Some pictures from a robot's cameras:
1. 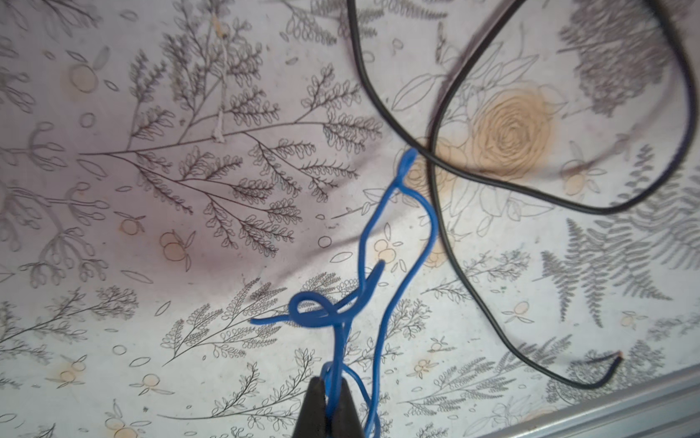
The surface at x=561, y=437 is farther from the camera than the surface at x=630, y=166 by 6 cm.
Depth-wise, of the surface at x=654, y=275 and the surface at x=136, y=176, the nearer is the surface at x=136, y=176.
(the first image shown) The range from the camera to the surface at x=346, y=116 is 12 cm.
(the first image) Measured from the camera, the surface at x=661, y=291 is 18 cm away.
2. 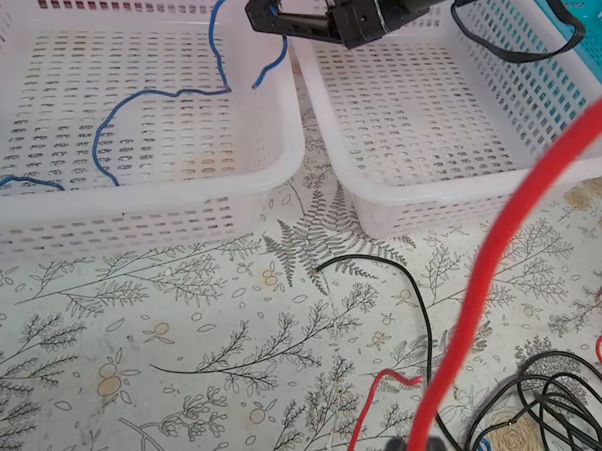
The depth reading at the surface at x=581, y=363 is 32 cm.
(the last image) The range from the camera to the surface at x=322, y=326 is 34 cm.
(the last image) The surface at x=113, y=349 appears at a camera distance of 34 cm.
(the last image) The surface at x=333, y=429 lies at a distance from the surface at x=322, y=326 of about 7 cm.
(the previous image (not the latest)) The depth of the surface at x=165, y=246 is 12 cm.
